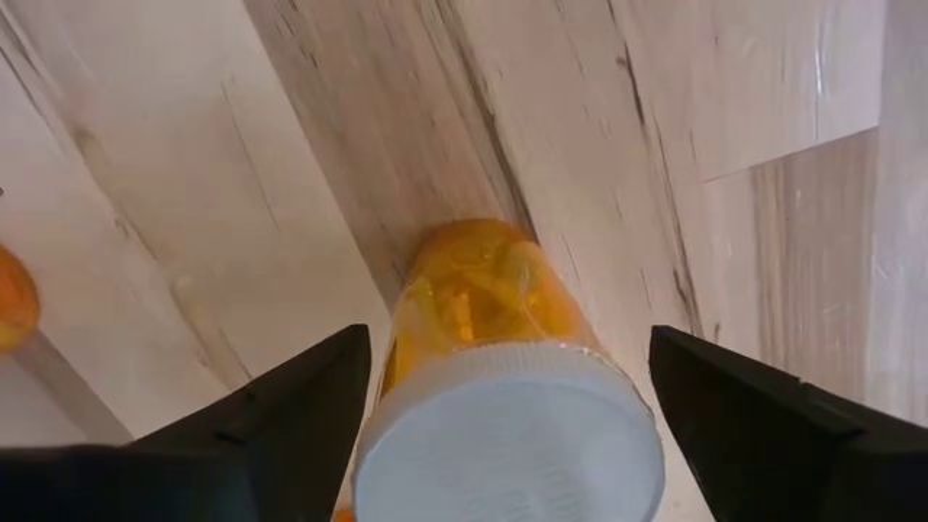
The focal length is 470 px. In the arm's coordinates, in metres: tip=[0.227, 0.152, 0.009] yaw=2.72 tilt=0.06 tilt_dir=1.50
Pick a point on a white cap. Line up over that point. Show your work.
White cap: at (511, 437)
Where the gripper would land: (517, 343)
Gap right in the picture ≈ -0.007 m
Gap up in the picture ≈ 0.015 m (measured parallel to the ground, though from here the point appears below the landing spot)
Picture right, in the arm's axes = (cos(yaw), sin(yaw)) = (cos(2.72), sin(2.72)) = (-0.912, 0.409)
Picture up, in the arm's axes = (-sin(yaw), cos(yaw)) = (-0.409, -0.912)
Move = gap right × picture right + gap up × picture up = -0.007 × (-0.912, 0.409) + 0.015 × (-0.409, -0.912) = (0.000, -0.017) m
Target = tip + move = (0.227, 0.152) + (0.000, -0.017) = (0.227, 0.135) m
Length of the move = √(0.000² + (-0.017)²) = 0.017 m
Already lined up (within 0.02 m)? 0.017 < 0.02, so yes
